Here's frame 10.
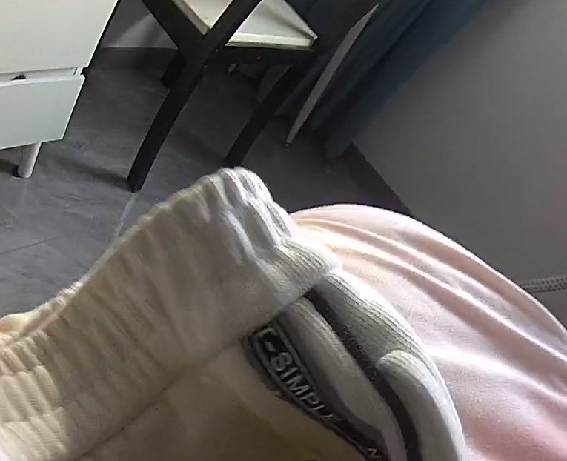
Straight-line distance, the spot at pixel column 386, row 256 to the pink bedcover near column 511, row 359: 10.4 cm.
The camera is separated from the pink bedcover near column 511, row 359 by 31.9 cm.
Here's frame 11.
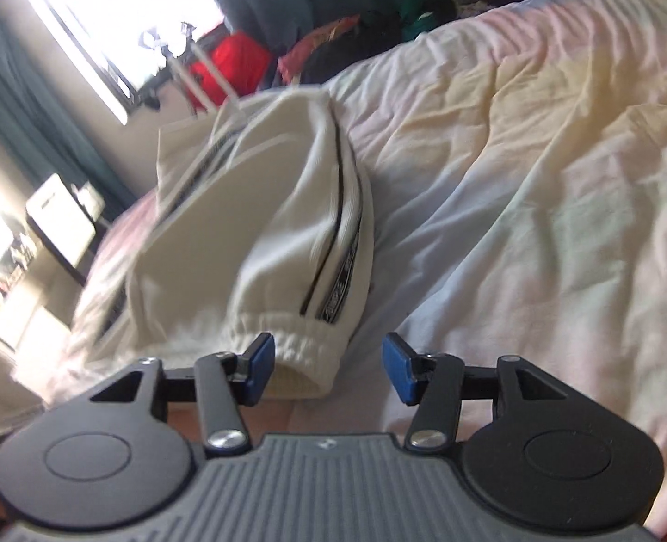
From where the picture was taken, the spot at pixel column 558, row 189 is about 21.4 cm away.
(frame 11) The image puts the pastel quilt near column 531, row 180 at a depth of 23.1 cm.
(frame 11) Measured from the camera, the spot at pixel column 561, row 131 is 23.9 cm away.
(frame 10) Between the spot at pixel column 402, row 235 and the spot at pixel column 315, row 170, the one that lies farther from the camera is the spot at pixel column 315, row 170.
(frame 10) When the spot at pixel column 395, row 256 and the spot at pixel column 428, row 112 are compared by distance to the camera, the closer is the spot at pixel column 395, row 256.
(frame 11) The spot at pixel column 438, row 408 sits 6.7 cm from the camera.
